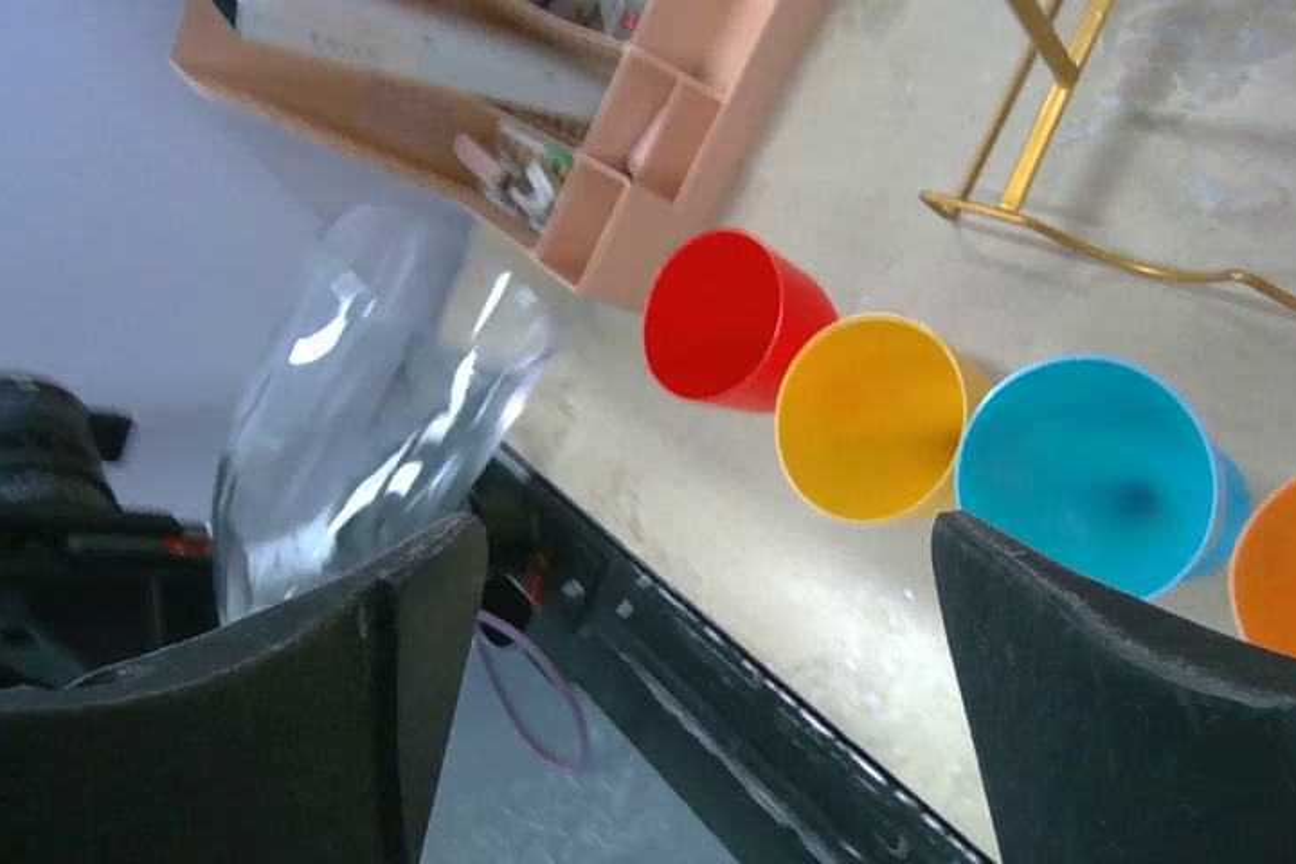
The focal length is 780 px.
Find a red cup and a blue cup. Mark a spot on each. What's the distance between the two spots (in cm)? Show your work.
Red cup: at (737, 306), depth ≈ 41.5 cm
Blue cup: at (1097, 476), depth ≈ 33.7 cm
Offset in the image plane ≈ 17.7 cm
Depth offset = 41.5 - 33.7 = 7.8 cm
Distance = sqrt(offset in the image plane^2 + depth offset^2) = sqrt(17.7^2 + 7.8^2) = 19.3 cm
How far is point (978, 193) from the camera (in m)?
0.464
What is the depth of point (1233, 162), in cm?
38.2
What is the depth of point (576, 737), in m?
0.608
